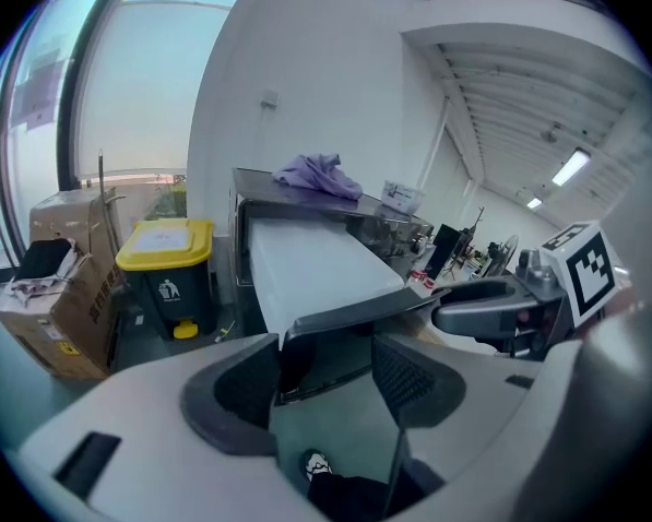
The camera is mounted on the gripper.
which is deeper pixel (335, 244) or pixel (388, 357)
pixel (335, 244)
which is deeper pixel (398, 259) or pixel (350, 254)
pixel (398, 259)
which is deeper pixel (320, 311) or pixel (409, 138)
pixel (409, 138)
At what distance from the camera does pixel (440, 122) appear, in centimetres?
145.0 centimetres
